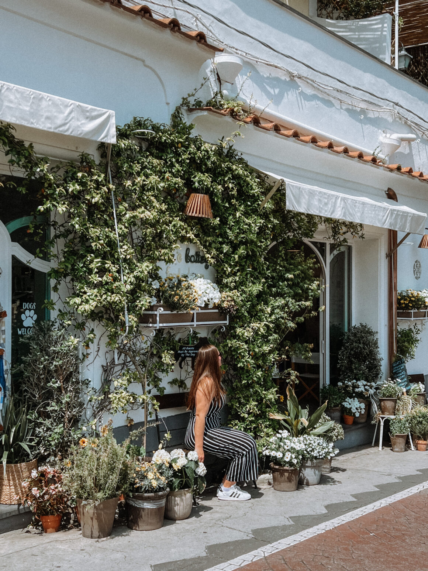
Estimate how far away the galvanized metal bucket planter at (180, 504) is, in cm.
534.4
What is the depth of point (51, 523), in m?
4.898
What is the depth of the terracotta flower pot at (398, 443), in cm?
846.1
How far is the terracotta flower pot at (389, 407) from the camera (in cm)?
891.4
